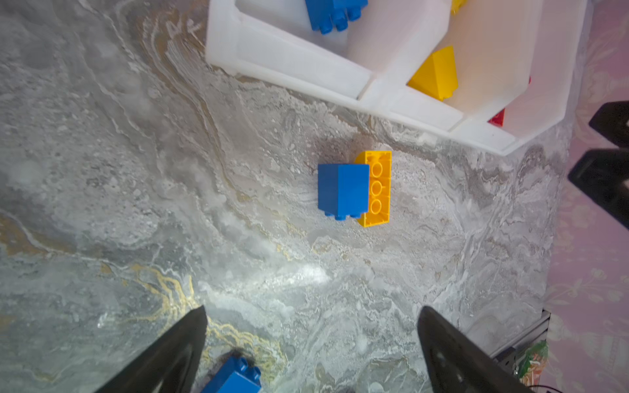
<question>Tell me the move, in the camera's own directions (left/right, up/down, forward/back), that brings the yellow lego at (378,160) to where the blue lego at (344,179) is.
A. 3.8 cm to the right, then 1.9 cm down, then 3.4 cm back
B. 3.8 cm to the left, then 1.9 cm down, then 3.4 cm back</question>
<answer>B</answer>
<question>Is the gripper opening of 2 cm too narrow to fit around the blue lego at (344,179)?
A. Yes
B. No</question>
<answer>A</answer>
<question>Direction check: does moving the blue lego at (344,179) to the blue brick at (237,378) mean going left or right in the image?
A. left
B. right</question>
<answer>A</answer>
<question>Should the blue brick at (237,378) go down or up in the frame in order to reach the blue lego at (344,179)?
A. up
B. down</question>
<answer>A</answer>
